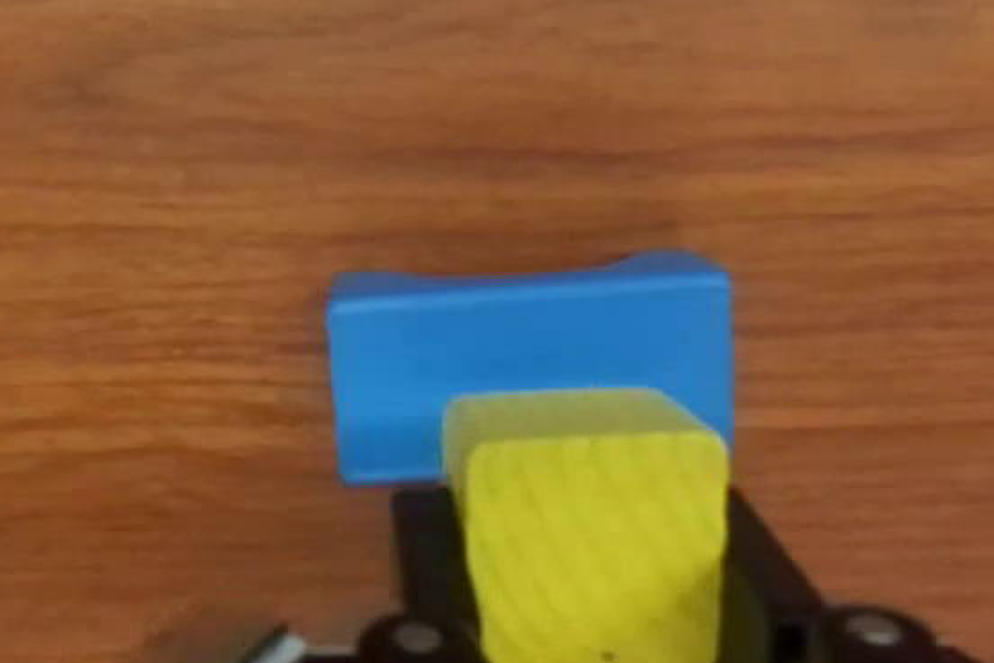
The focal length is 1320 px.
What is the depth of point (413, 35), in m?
0.217
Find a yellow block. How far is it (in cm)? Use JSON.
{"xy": [587, 469], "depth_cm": 15.0}
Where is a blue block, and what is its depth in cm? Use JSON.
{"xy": [596, 328], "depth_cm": 19.6}
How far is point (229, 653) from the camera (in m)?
0.120
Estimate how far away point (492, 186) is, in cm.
22.2
